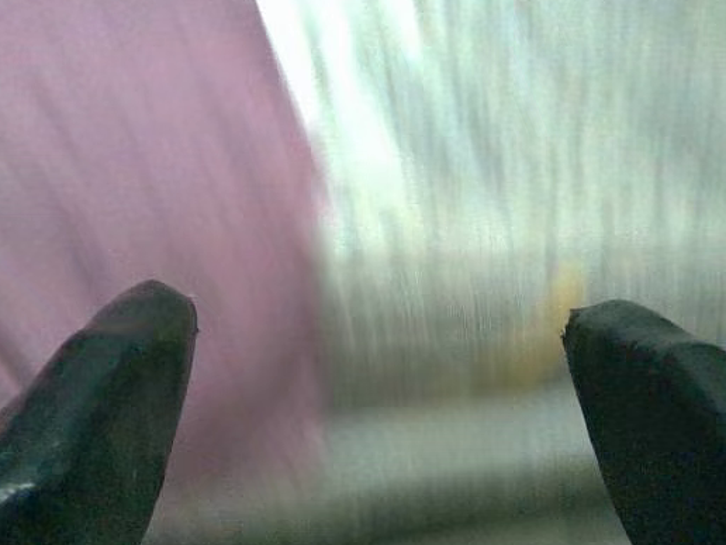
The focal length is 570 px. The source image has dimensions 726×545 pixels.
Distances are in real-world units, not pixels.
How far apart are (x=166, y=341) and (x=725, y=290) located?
0.847ft

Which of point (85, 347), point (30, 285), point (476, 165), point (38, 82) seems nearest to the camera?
point (85, 347)

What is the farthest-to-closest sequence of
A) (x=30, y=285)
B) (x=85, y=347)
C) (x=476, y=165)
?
(x=476, y=165) > (x=30, y=285) > (x=85, y=347)

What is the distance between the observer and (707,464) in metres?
0.066

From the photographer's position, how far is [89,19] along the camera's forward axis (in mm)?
206

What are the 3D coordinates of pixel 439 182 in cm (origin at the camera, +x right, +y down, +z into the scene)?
(3.2, -3.8, 24.3)

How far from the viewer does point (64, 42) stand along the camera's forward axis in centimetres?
19.9

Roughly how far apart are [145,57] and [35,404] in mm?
188

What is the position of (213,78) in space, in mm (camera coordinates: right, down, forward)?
(-60, -77, 227)

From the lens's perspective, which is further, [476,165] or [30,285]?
[476,165]

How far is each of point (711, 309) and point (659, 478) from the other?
205mm

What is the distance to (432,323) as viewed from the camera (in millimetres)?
204

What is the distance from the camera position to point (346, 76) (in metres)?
0.272

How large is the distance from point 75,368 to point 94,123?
159 mm

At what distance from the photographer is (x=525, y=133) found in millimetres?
290

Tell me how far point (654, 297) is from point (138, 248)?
0.664 ft

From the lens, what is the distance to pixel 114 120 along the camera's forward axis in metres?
0.200

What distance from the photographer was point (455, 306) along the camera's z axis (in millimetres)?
208

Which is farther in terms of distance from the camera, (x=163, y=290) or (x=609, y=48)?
(x=609, y=48)

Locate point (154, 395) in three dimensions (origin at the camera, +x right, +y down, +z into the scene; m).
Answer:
(-0.029, 0.017, 0.077)

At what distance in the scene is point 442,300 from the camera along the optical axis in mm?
207

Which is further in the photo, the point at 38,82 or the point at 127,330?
the point at 38,82

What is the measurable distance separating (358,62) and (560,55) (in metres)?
0.124
